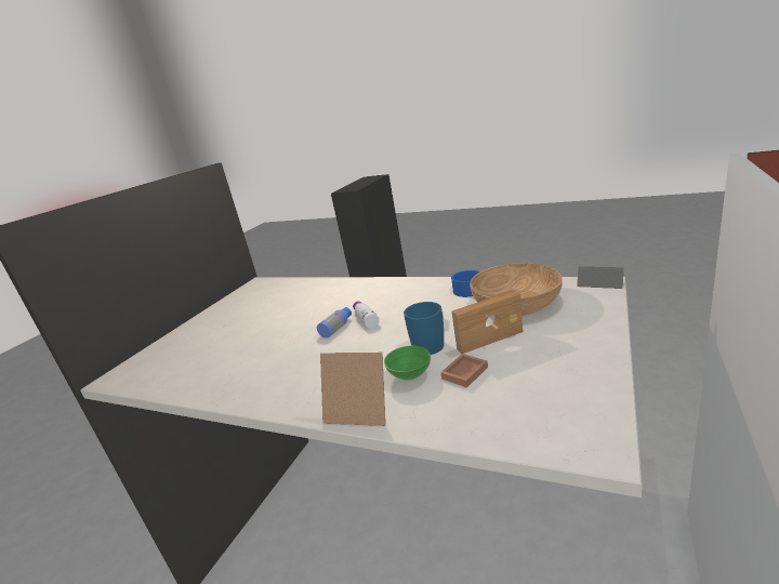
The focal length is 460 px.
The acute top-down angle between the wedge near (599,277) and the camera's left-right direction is 29°.
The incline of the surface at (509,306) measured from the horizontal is 90°.
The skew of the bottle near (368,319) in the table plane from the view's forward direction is 18°.
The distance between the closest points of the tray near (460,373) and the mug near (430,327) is 6.8 cm.
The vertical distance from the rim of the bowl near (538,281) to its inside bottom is 6.6 cm.
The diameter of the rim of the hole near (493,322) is 4.2 cm.
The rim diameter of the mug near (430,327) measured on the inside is 8.2 cm.
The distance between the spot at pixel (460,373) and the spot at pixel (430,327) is 13.1 cm.
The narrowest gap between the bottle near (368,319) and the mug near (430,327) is 14.2 cm.
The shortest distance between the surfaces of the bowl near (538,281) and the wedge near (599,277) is 8.5 cm.
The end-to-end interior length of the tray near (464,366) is 7.0 cm.
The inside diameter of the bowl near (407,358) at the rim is 10.1 cm.
